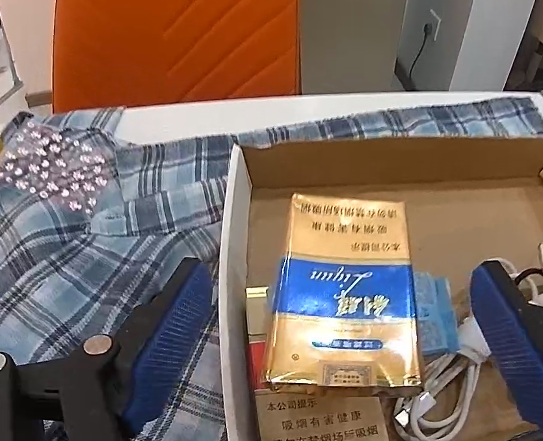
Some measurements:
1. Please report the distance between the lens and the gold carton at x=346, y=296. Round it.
~15 centimeters
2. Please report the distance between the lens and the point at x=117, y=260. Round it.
~23 centimeters
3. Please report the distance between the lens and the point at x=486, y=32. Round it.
~99 centimeters
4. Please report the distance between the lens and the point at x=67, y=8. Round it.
~46 centimeters
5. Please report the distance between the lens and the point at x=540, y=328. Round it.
~8 centimeters
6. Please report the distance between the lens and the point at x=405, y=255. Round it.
~16 centimeters
